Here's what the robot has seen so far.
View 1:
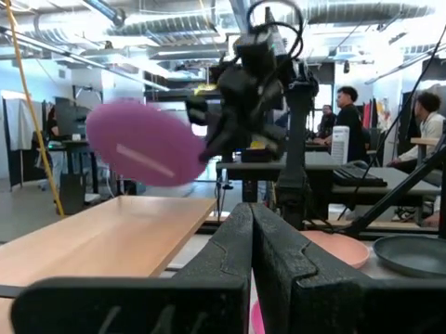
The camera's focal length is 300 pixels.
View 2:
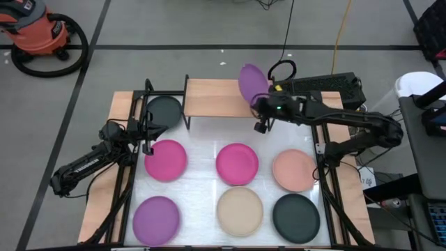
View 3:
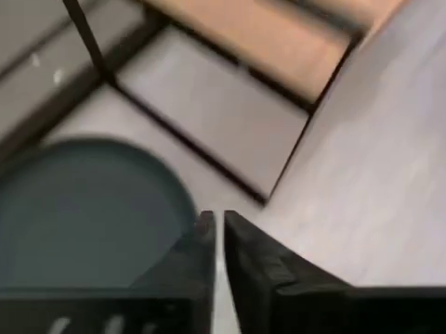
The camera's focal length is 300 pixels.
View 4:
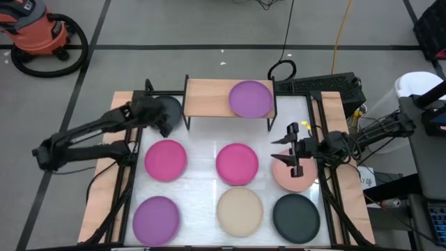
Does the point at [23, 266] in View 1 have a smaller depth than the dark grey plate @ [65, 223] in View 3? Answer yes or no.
no
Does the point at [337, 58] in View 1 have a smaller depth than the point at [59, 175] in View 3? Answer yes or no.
no
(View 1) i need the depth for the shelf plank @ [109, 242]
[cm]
34
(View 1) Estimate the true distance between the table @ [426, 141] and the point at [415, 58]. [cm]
238
